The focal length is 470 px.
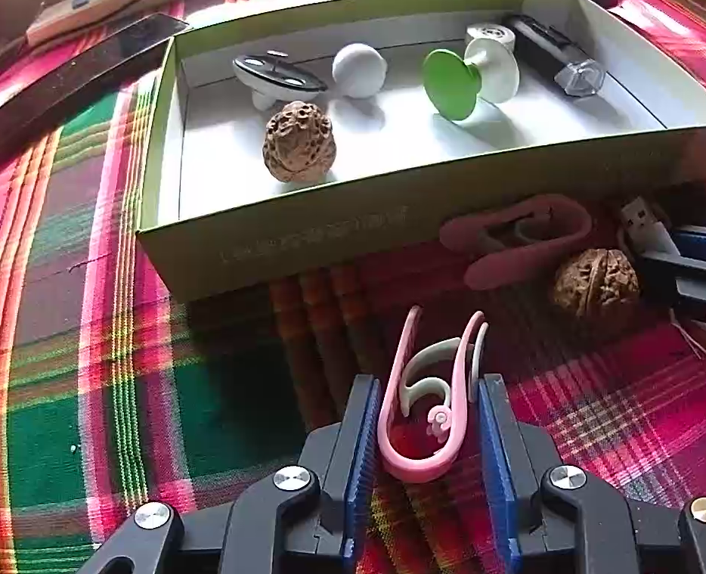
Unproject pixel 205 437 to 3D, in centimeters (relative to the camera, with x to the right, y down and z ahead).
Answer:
(-4.4, 4.4, 12.7)

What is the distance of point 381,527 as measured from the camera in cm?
10.9

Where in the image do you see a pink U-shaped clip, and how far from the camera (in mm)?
(427, 423), 122 mm

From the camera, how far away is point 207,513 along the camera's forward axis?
77 mm

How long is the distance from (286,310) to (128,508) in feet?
0.266

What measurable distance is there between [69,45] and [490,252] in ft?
1.327

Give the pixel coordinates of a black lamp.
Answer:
[552,56]

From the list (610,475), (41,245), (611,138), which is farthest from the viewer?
(41,245)

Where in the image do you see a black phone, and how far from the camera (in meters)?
(79, 79), 0.244 meters

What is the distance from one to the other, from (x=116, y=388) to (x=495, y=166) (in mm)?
140

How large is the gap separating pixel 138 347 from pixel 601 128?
8.63 inches

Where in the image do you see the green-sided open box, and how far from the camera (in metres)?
(351,226), 0.142 metres

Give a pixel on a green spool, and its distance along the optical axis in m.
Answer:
(465, 79), 0.174 m

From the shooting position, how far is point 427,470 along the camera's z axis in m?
0.103

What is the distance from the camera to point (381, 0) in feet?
0.700

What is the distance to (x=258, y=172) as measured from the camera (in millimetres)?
184

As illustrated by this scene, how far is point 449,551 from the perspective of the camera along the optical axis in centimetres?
10.4

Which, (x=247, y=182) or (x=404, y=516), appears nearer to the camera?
(x=404, y=516)

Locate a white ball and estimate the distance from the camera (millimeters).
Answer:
(360, 69), 194 millimeters

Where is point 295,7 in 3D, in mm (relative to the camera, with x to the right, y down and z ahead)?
(-35, -141, 207)

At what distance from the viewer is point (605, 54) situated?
0.714 feet

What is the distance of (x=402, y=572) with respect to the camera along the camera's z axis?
0.334 feet

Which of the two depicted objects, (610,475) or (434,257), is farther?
(434,257)
